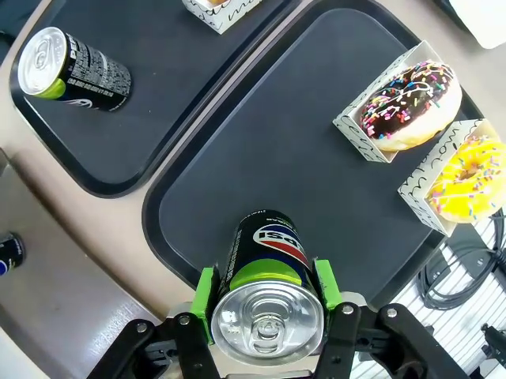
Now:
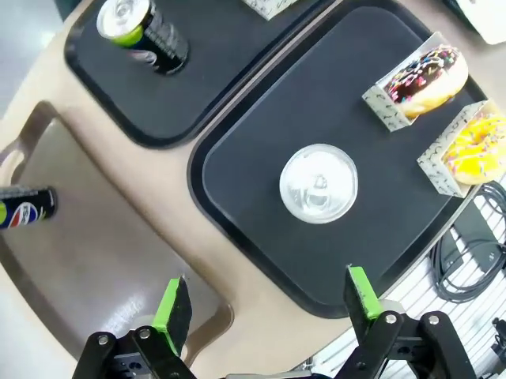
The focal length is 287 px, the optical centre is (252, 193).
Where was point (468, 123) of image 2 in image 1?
[458, 149]
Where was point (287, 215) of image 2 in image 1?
hidden
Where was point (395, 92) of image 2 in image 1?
[371, 127]
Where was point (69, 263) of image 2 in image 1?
[45, 306]
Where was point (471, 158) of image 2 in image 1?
[460, 197]
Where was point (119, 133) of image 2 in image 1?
[71, 178]
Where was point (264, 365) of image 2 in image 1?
out of view
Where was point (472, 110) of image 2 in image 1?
[463, 131]
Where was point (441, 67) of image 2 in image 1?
[430, 97]
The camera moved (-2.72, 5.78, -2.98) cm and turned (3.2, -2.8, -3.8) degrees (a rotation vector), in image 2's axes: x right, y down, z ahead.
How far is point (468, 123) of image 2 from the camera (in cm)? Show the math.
Same point in image 1: (458, 149)
Lens distortion: too large to triangulate
Depth: about 23.3 cm
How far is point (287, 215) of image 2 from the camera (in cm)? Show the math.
Same point in image 1: hidden, so can't triangulate
Depth: about 30.4 cm
